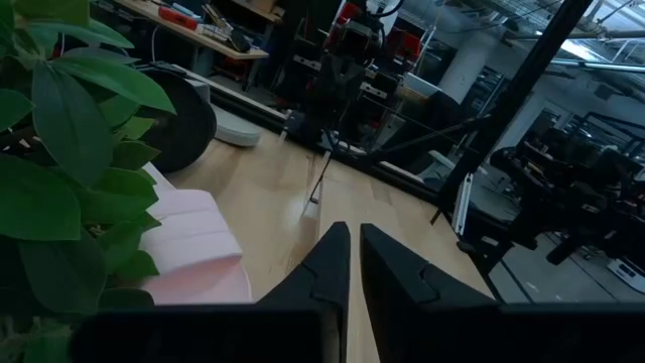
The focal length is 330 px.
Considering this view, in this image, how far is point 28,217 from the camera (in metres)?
0.116

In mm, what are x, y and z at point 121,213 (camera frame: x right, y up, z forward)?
(-94, -13, 149)

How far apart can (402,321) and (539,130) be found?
5.476 metres

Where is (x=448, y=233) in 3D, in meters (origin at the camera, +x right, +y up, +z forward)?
(0.262, -0.103, 0.689)

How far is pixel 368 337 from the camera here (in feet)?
0.834

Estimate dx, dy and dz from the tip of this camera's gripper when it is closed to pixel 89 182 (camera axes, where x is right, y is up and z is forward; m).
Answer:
(-0.093, 0.020, 0.004)

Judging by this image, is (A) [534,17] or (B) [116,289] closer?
(B) [116,289]

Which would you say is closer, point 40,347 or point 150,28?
point 40,347

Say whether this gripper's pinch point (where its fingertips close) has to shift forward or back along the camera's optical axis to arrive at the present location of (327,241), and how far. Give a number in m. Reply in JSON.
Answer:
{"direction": "back", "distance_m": 0.020}

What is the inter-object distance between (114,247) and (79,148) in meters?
0.071

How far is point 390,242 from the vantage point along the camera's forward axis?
0.089 metres

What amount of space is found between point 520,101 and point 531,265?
129.58 inches

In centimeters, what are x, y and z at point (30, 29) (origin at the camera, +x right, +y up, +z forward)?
(-10.5, 5.5, 11.5)

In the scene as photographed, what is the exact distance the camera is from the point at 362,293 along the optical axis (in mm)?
298

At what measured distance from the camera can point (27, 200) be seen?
0.117m

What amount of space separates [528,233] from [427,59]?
4.043 metres

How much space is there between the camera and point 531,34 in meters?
4.253

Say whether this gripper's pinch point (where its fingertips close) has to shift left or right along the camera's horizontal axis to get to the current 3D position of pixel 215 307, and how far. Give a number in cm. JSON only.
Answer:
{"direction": "left", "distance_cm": 2.2}

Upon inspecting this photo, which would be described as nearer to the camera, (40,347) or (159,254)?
(40,347)

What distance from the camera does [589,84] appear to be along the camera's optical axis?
4.373 meters

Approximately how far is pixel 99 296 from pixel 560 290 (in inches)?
152.52

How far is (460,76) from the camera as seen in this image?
431.0 centimetres

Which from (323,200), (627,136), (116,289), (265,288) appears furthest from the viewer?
(627,136)

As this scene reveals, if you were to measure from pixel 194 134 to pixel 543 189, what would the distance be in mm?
769

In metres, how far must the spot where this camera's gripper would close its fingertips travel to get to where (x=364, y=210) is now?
0.366

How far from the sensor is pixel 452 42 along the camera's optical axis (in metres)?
4.322

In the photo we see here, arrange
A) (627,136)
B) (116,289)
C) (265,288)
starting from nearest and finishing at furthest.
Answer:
(116,289) < (265,288) < (627,136)
